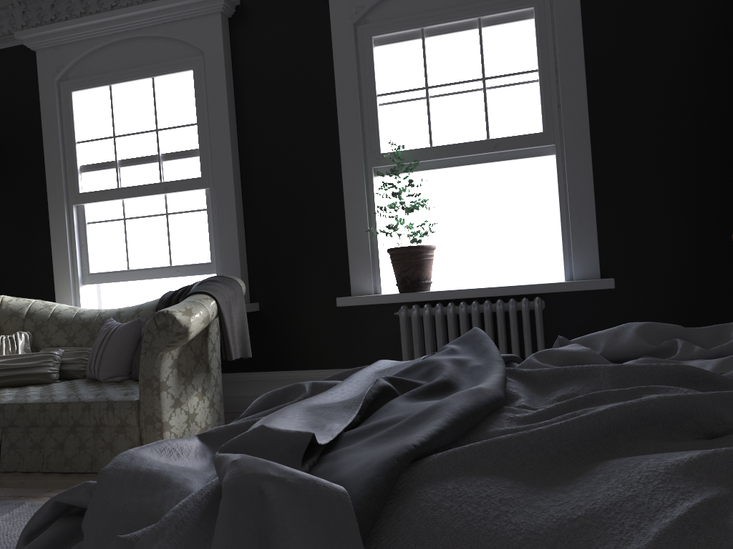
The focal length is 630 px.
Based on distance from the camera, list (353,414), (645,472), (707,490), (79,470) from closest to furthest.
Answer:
(707,490), (645,472), (353,414), (79,470)

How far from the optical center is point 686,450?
1154mm

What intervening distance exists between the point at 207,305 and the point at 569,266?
2.54 m

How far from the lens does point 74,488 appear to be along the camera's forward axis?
3.64 feet

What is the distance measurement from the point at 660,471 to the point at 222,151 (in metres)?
4.78

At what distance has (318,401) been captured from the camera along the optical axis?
65.5 inches

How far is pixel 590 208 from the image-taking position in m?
4.48

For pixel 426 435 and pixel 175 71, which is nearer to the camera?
pixel 426 435

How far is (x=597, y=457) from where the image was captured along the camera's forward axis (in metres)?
1.15

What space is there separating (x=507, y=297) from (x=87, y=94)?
405 centimetres

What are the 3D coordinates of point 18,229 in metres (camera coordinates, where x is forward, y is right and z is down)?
(5.96, -3.27, -0.55)

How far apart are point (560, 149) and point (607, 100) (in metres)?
0.49

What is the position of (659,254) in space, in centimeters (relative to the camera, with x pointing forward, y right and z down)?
(450, 208, -23)

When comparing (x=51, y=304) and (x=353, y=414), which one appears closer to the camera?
(x=353, y=414)

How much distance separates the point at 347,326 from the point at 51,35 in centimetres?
366

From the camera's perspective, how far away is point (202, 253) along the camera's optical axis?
17.8 ft

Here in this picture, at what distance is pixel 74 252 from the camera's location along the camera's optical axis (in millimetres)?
5677

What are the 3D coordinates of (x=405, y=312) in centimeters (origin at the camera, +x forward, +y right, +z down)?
(464, 29, 19)

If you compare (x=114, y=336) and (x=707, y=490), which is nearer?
(x=707, y=490)

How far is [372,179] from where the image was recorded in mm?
4925

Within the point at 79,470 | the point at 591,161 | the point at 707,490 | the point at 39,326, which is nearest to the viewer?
the point at 707,490

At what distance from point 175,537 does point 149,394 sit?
2996 mm

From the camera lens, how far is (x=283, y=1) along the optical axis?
5.20 metres
